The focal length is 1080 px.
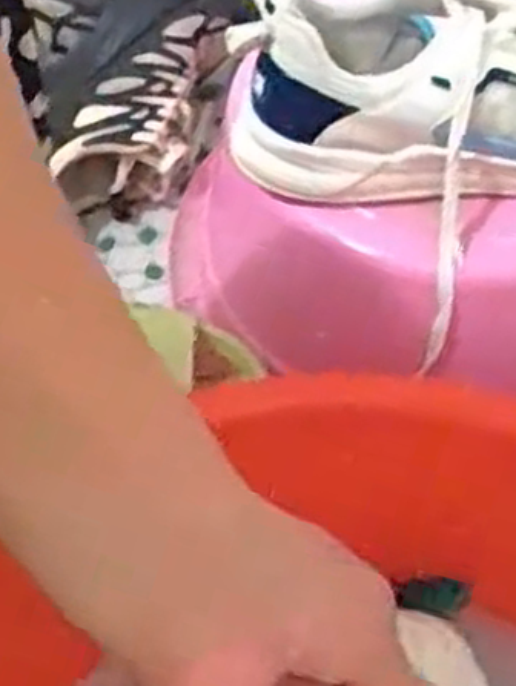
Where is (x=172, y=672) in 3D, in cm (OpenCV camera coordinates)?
(-2.3, 8.8, 30.4)

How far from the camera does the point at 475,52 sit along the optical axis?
573 millimetres

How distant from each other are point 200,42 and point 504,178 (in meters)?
0.339

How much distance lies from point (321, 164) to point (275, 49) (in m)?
0.073

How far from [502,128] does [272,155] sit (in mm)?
130

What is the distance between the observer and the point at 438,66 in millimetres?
570

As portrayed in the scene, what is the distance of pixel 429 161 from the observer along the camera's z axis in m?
0.611

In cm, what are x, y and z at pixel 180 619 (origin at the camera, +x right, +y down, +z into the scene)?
(-2.1, 7.3, 29.9)

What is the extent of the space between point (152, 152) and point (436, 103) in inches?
11.96

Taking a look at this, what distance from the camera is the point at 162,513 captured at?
291 millimetres

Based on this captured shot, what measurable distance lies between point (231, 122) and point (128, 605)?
15.03 inches

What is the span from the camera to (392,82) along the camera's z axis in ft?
1.860

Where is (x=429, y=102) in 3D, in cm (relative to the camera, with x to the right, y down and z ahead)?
(9.1, -12.8, 56.6)

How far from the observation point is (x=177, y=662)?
0.994ft

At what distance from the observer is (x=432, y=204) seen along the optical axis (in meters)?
0.632

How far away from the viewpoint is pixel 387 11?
619 mm

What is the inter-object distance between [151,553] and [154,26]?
2.061 feet

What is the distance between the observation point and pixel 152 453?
28.7 centimetres
